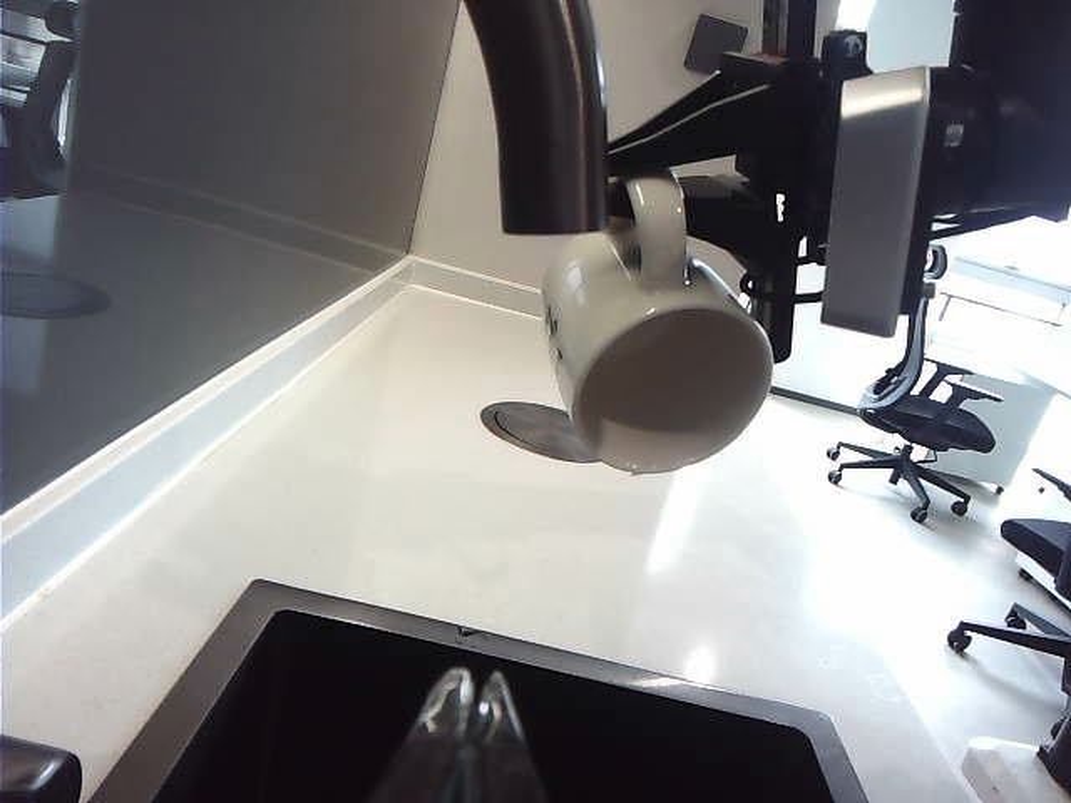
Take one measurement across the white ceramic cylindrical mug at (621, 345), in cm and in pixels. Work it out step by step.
Real size ≈ 8.0 cm
Endpoints: (559, 381), (726, 285)
Apparent size = √((726 - 559)² + (381 - 285)²) = 193 px
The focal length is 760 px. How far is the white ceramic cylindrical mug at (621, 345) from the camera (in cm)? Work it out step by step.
Depth = focal length · real size / apparent size = 760 · 8.0 / 193 = 31.5 cm
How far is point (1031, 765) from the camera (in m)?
0.617
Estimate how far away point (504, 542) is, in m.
0.633
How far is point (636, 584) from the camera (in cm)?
62.5
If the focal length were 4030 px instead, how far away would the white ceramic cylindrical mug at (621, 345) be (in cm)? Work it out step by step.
Depth = focal length · real size / apparent size = 4030 · 8.0 / 193 = 167.0 cm
